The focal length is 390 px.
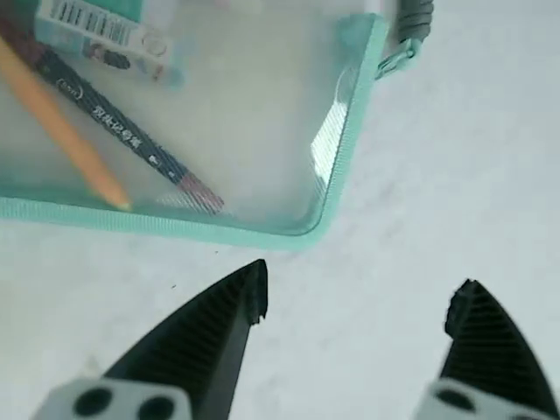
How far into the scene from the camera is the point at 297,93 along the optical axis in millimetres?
213

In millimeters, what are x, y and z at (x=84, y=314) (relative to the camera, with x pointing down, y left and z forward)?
(53, 103, 201)

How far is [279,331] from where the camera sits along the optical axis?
244 mm

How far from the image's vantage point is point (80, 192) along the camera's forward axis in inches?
7.45

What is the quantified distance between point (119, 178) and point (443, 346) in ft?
0.83

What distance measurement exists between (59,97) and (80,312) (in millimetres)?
105

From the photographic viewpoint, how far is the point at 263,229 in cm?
22.5

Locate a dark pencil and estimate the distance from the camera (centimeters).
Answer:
(131, 136), 19.0 centimeters

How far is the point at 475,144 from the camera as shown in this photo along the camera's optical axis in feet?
0.86

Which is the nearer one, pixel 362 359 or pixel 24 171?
pixel 24 171

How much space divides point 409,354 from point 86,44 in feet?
0.90

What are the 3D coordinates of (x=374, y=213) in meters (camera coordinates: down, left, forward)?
(0.002, -0.055, 0.248)

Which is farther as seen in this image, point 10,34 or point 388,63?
point 388,63

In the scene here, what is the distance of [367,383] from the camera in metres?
0.28

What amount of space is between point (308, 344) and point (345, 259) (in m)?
0.06

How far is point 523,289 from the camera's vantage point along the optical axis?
31.5 cm

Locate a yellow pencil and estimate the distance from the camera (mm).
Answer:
(61, 130), 177 mm

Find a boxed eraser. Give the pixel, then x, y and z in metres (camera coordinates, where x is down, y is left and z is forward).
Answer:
[96, 31], at (-0.078, 0.083, 0.173)

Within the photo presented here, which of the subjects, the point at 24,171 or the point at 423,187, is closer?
the point at 24,171

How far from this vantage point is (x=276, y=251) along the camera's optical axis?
0.760 feet
